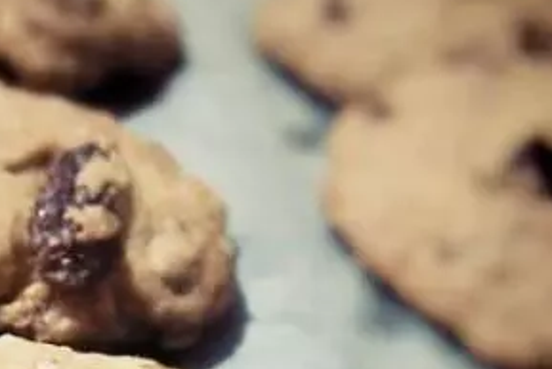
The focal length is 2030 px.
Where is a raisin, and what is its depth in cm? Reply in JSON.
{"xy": [75, 220], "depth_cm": 21.6}
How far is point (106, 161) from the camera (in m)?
0.220
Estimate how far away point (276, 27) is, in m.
0.271
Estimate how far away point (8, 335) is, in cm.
21.4
